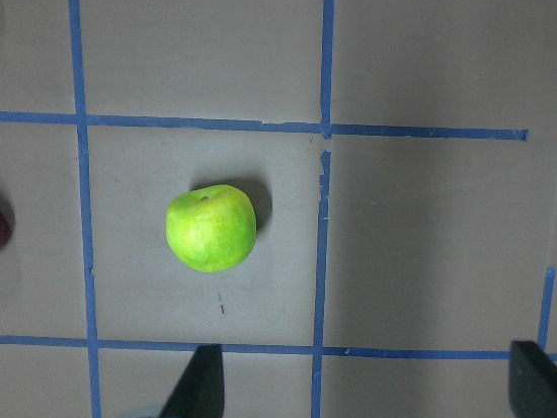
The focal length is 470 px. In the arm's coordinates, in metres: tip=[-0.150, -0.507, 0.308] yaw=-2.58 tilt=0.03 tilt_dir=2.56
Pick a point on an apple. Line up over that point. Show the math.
Apple: at (210, 220)
Going straight down, the gripper lands at: (337, 196)
Error right in the image ≈ -0.111 m
Error up in the image ≈ -0.006 m
Image right, in the arm's axes = (cos(yaw), sin(yaw)) = (cos(-2.58), sin(-2.58)) = (-0.846, -0.533)
Image up, in the arm's axes = (-sin(yaw), cos(yaw)) = (0.533, -0.846)
Move = error right × image right + error up × image up = -0.111 × (-0.846, -0.533) + (-0.006) × (0.533, -0.846) = (0.091, 0.064) m
New position = tip + move = (-0.150, -0.507) + (0.091, 0.064) = (-0.059, -0.443) m
Length of the move = √(0.091² + 0.064²) = 0.111 m
Already lined up (within 0.02 m)? 0.111 ≥ 0.02, so no
